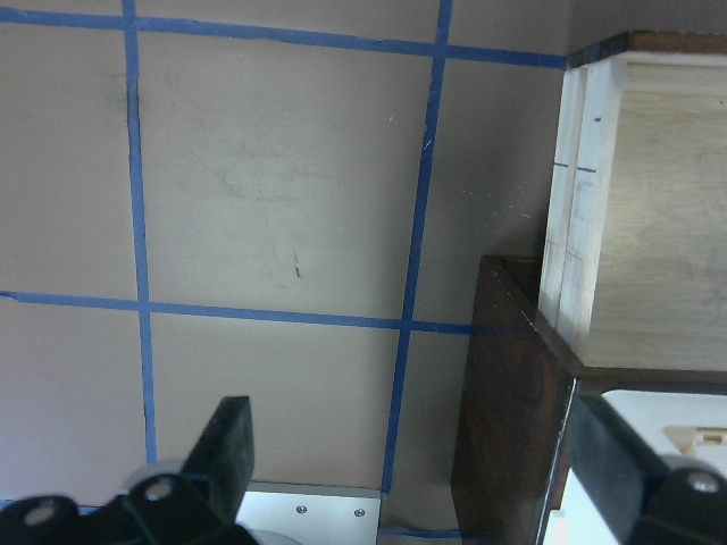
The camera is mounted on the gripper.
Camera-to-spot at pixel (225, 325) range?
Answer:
49 centimeters
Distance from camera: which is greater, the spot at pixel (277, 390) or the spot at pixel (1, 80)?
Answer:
the spot at pixel (277, 390)
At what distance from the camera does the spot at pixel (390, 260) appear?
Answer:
47 centimeters
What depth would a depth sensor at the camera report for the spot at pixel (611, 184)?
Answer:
33 centimeters
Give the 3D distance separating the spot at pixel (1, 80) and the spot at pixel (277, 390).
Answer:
35 centimeters
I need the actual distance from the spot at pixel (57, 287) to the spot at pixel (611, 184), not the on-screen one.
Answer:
46 centimeters
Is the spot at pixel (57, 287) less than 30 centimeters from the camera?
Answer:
no
